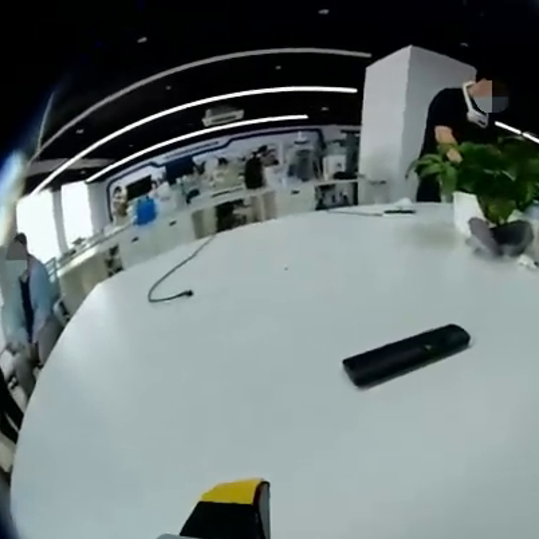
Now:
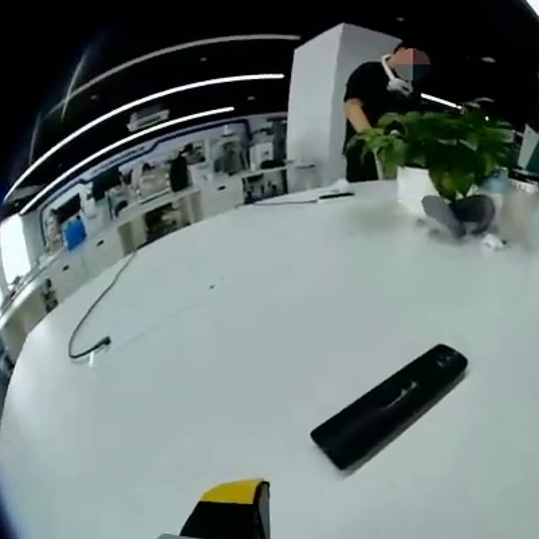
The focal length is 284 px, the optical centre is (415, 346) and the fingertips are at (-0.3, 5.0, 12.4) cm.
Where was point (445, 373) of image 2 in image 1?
[452, 342]
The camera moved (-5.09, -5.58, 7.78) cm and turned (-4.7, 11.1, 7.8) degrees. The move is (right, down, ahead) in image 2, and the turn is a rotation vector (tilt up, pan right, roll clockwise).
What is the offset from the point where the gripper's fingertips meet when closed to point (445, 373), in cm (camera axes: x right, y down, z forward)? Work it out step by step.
Match in image 1: (452, 342)
Lens distortion: small
Without the rotation = (452, 342) rotated by (4.7, -11.1, -7.8) degrees = (394, 317)
Shift in y = 317 - 373 = -56 px
Pixels from centre = 317 - 346 = -29 px
Depth = (focal length * move down - pixels from centre * move ahead) / shift = (284 * (-5.58) - (-29) * 7.78) / (-56) = (-1584.72 - (-225.62)) / (-56) = -1359.1 / (-56) = 24.3 cm
Right of the camera = (x - centre x) * depth / focal length = (445 - 415) * 24.3 / 284 = 2.6 cm
Down from the camera = (y - centre y) * depth / focal length = (373 - 346) * 24.3 / 284 = 2.3 cm
Offset = (right, down, depth) - fingertips = (2.6, 2.3, 24.3) - (-0.3, 5.0, 12.4) = (2.9, -2.7, 11.9) cm
Between the fingers? no
